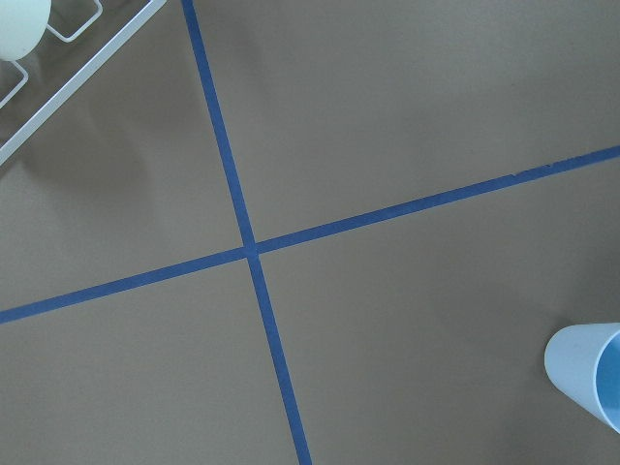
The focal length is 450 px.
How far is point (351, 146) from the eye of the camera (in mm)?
389

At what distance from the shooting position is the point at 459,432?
1.204 feet

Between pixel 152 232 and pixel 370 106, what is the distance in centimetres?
21.6

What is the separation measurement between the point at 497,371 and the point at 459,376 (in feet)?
0.104

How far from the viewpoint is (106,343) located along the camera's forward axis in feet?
1.225

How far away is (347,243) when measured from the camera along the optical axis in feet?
1.251

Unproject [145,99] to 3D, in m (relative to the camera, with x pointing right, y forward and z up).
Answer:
(-0.144, 0.393, 0.118)

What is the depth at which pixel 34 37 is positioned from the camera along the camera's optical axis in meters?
0.308

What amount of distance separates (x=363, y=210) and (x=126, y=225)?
0.202m

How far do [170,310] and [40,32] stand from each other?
22.5cm

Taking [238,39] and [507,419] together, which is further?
[238,39]

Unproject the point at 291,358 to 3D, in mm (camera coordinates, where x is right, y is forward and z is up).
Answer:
(-16, 372, -102)

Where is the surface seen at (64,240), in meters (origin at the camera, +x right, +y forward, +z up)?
(-0.208, 0.381, -0.005)

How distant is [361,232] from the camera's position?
0.382m

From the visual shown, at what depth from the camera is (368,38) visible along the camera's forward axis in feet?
1.309

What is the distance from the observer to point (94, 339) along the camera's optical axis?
374 millimetres

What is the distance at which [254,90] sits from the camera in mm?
394

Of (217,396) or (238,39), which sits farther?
(238,39)

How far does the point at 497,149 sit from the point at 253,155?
0.211m

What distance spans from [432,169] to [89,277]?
12.01 inches
